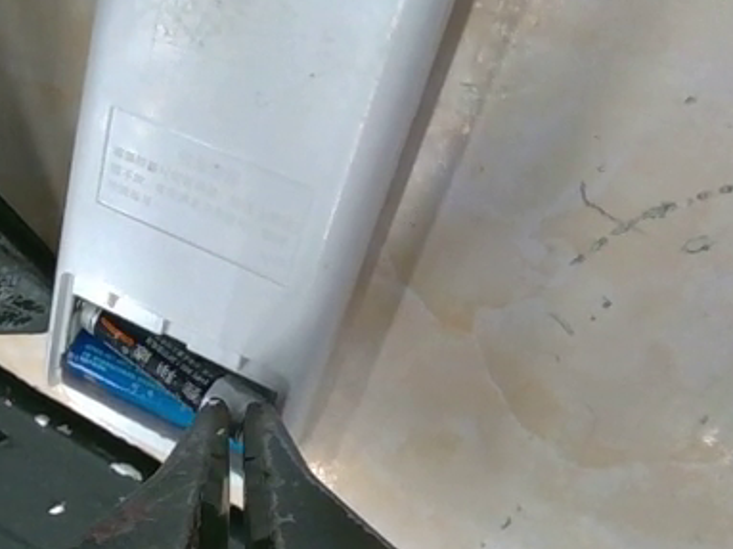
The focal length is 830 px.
What's the distance between pixel <596, 530> and pixel <427, 412> (metres)?
0.037 meters
What's the distance between pixel <297, 303> and pixel <584, 268> (metres)?
0.047 meters
What's the distance between pixel <330, 347> and pixel <395, 10> (metres)?
0.057 meters
Pixel <395, 10> and pixel <427, 412>: which one is nearer to the camera?
pixel <395, 10>
is pixel <510, 201> closer than 0.06 meters to the camera
no
What's the distance to pixel <584, 268> from the camera position (metres)?
0.139 meters
